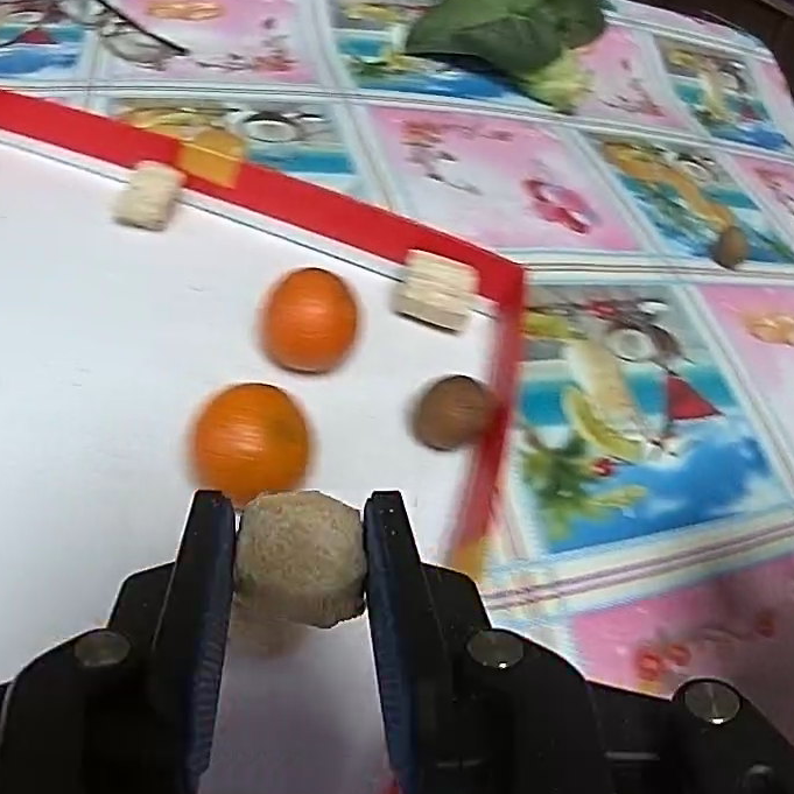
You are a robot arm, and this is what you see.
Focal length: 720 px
1. Grasp planning: width of the brown nut in inches? Reply in plain English.
The brown nut: about 0.9 in.
2. For the log: distance between the brown nut seen at (x=452, y=413) and the red-rimmed tray seen at (x=27, y=116) in inches? Reply in plain English.
I get 8.4 in.
3. Report the depth value at the red-rimmed tray. Report lengths in inches. Reply in plain English.
11.2 in, roughly.
